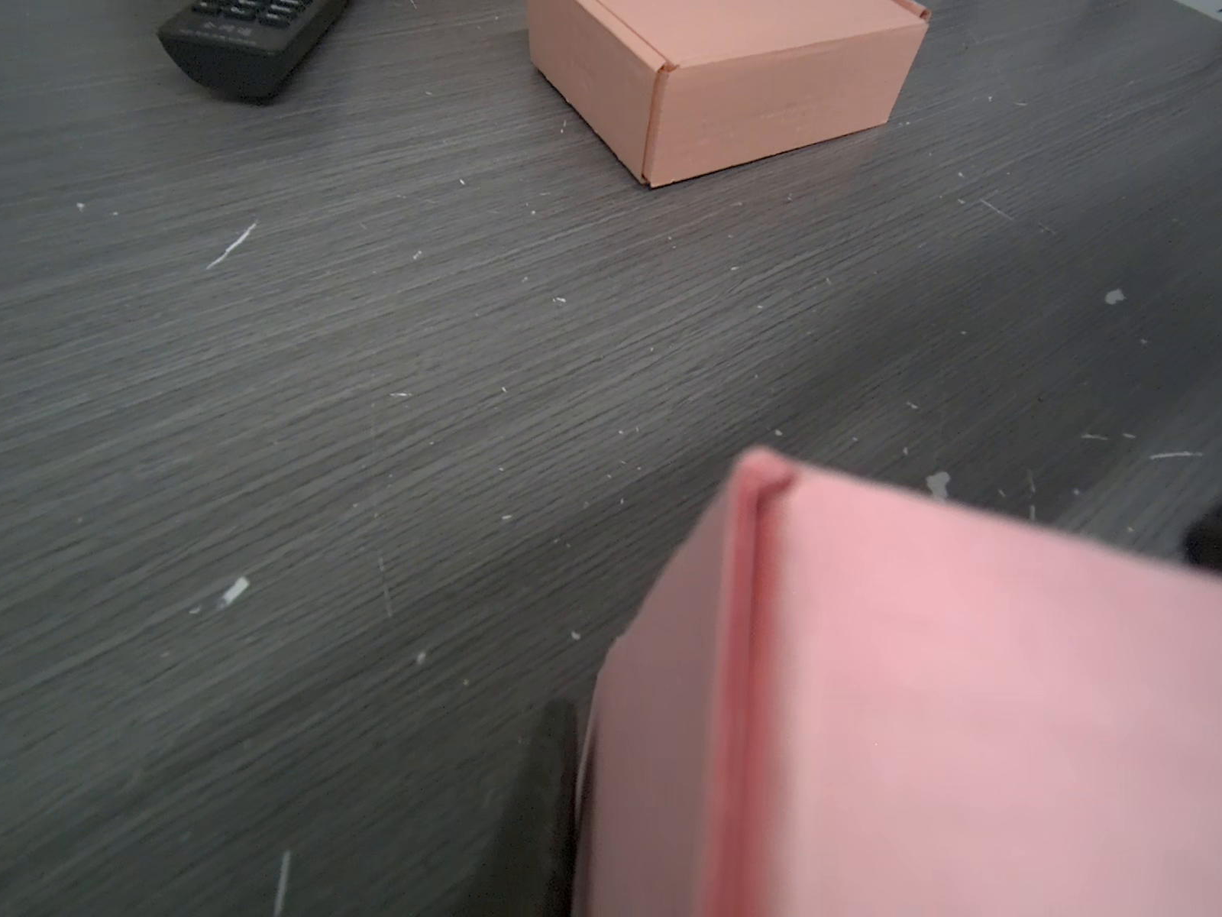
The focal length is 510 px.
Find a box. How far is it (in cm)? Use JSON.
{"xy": [703, 84], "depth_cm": 18.8}
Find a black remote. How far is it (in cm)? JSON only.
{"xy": [235, 43], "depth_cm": 19.6}
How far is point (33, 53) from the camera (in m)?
0.219
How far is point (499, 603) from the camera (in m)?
0.126
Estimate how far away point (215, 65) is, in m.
0.200
